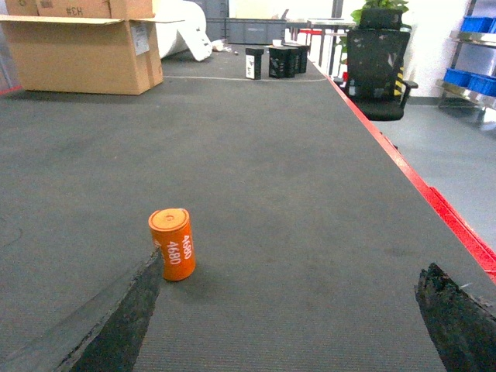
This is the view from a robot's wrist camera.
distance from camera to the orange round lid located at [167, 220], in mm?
345 mm

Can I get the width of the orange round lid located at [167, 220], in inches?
1.7 in

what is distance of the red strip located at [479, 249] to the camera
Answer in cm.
44.3 cm

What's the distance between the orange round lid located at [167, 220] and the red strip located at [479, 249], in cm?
43.2 cm

